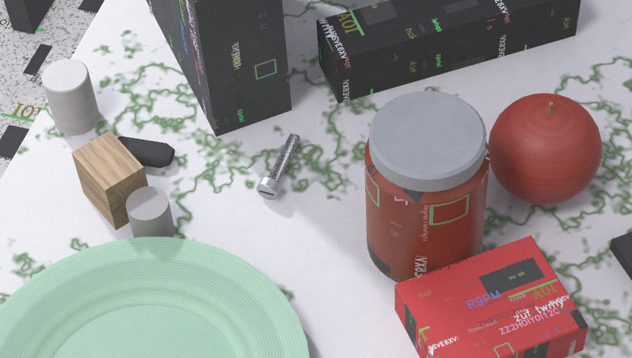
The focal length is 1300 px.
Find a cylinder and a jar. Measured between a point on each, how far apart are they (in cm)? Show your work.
Cylinder: at (71, 96), depth: about 86.4 cm
Jar: at (425, 183), depth: about 72.0 cm
Gap across the image: about 23.1 cm
Depth gap = 86.4 - 72.0 = 14.4 cm
Straight-line distance = sqrt(gap across the image^2 + depth gap^2) = sqrt(23.1^2 + 14.4^2) = 27.2 cm
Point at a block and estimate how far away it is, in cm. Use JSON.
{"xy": [109, 176], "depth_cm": 81.6}
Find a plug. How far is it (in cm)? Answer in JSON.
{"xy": [149, 151], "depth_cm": 87.1}
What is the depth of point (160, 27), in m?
0.954
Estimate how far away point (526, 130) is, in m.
0.797
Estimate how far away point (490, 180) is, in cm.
85.3
